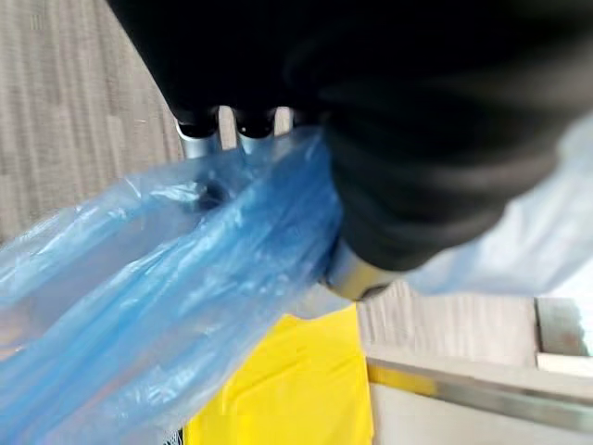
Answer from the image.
Would you say the surface at <487, 222> or the surface at <338, 206> is farther from the camera? The surface at <338, 206>
Can you tell how far the surface at <69, 402> is from the camera? [millimetres] 63 millimeters
How far into the scene is the surface at <297, 414>, counting from the camera? [millimetres] 340 millimeters
What's the depth to the surface at <61, 385>? [millimetres] 61 millimeters
Is the surface at <353, 85> set back farther from the camera than the surface at <192, 156>? Answer yes or no. No
